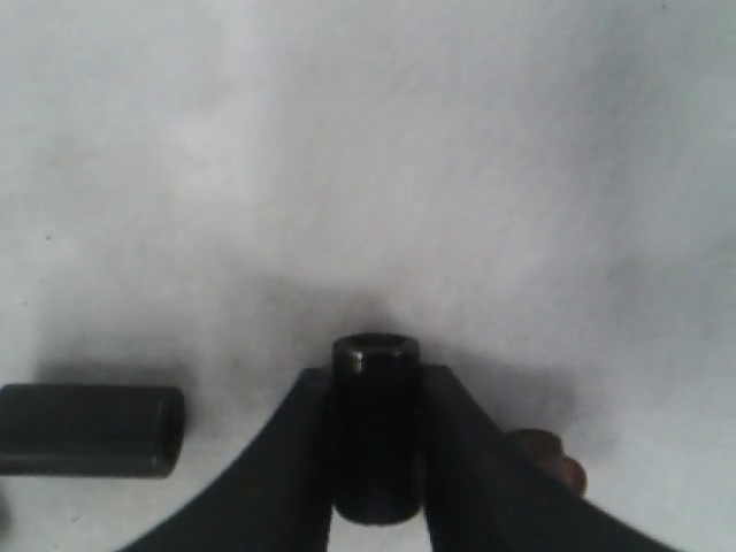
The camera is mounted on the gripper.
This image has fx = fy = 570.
[INFO] point (398, 18) range from camera (inches): 4.8
[INFO] point (561, 527) distance from lens (inches): 2.5
[INFO] point (230, 162) distance from lens (inches): 4.7
